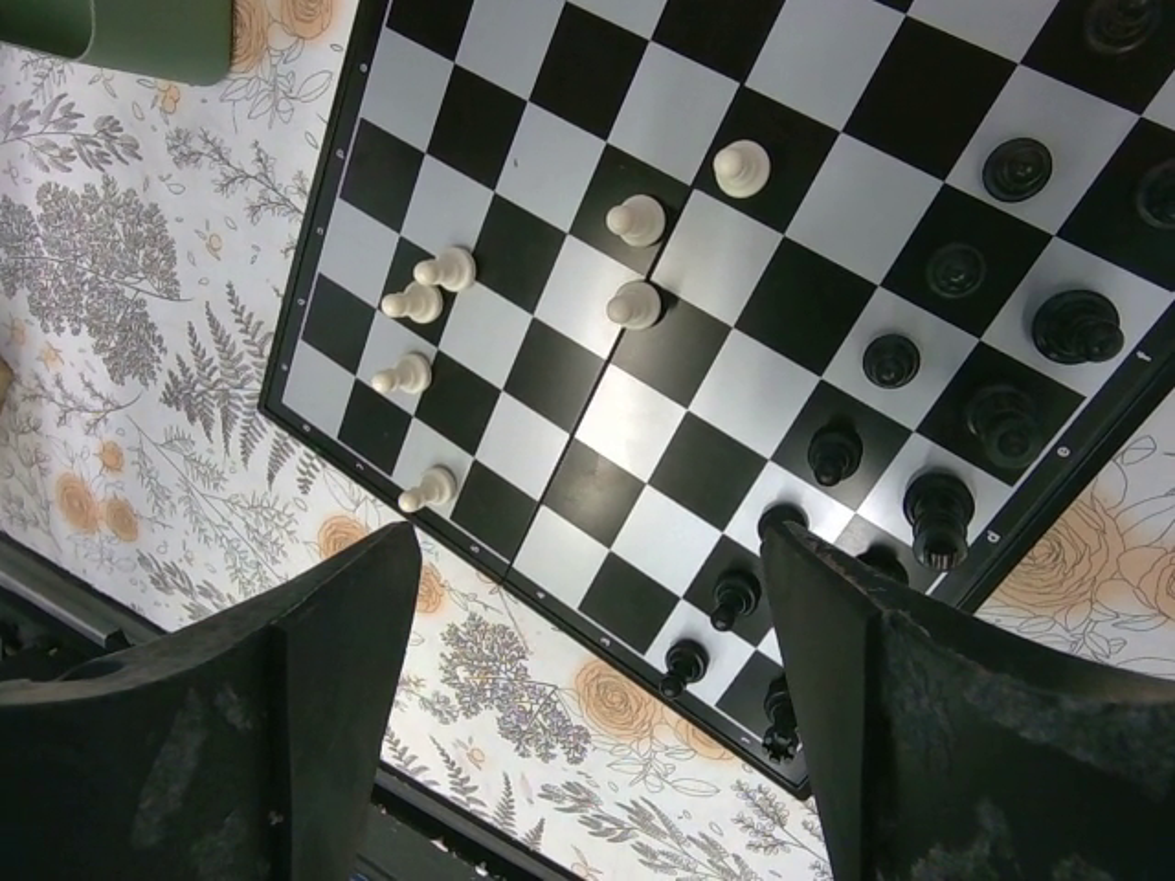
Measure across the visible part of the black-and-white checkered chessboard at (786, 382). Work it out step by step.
Real size ≈ 31.7 cm
Edges: (268, 382), (1137, 382)
Size in pixels = 1137 − 268 = 869 px
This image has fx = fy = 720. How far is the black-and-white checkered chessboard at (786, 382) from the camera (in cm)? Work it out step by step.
Distance from the camera = focal length × real size / size in pixels = 720 × 31.7 / 869 = 26.3 cm
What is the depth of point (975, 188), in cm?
19.3
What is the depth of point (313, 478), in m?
0.347
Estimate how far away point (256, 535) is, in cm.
37.6
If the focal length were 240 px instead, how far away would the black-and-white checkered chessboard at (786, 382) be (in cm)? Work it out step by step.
Distance from the camera = focal length × real size / size in pixels = 240 × 31.7 / 869 = 8.8 cm
